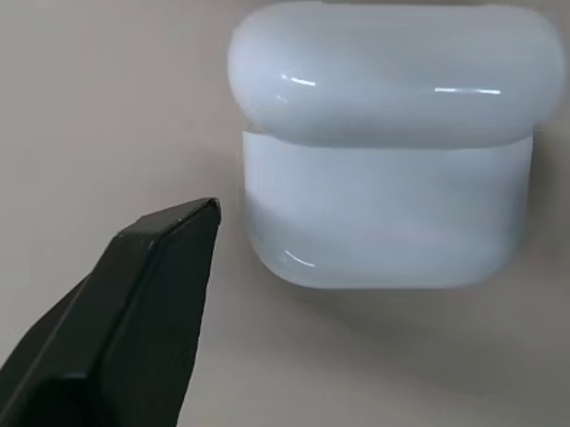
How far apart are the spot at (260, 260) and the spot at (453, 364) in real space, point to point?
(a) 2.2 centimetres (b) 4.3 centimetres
b
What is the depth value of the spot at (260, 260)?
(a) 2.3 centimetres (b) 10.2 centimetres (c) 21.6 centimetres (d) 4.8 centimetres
b
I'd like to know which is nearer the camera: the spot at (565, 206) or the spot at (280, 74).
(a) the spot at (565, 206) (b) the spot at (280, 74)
b
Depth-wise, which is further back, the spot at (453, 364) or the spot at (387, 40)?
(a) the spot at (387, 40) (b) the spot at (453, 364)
b
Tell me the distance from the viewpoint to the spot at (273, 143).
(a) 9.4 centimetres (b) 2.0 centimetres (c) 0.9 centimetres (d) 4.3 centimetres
a
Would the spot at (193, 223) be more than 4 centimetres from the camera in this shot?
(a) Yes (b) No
a
